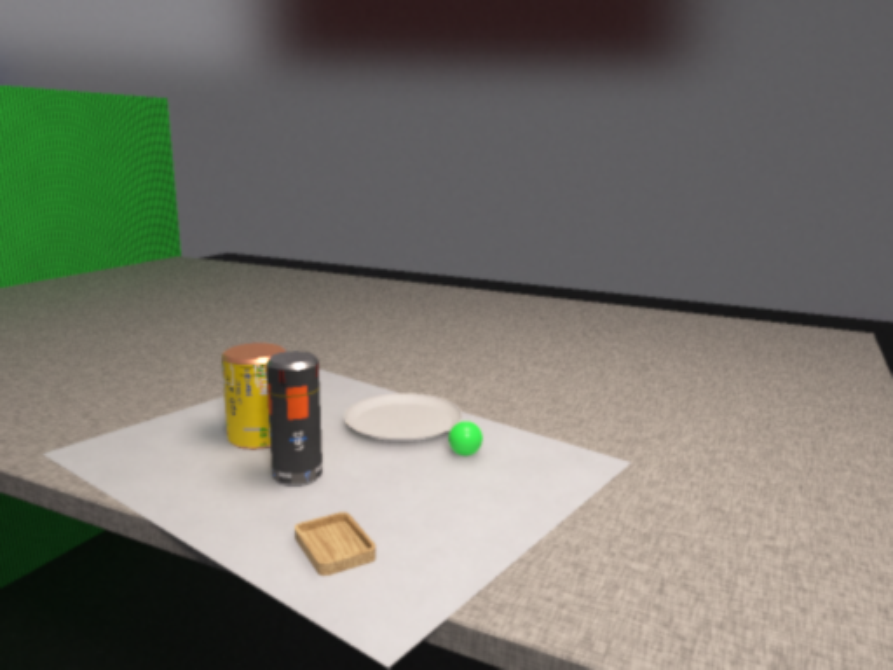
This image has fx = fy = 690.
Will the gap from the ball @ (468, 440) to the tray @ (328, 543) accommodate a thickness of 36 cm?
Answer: Nope.
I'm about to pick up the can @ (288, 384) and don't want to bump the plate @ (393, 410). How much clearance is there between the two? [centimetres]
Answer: 8 cm.
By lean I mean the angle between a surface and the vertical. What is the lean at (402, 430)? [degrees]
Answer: 86°.
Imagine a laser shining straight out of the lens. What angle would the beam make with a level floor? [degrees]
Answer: 16°.
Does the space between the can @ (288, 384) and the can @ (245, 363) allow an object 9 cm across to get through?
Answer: Nope.
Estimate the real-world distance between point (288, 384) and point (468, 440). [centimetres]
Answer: 21 cm.
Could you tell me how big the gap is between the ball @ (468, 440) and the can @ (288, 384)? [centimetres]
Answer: 14 cm.
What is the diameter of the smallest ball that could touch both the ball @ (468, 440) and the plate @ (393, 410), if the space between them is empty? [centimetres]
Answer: 2 cm.
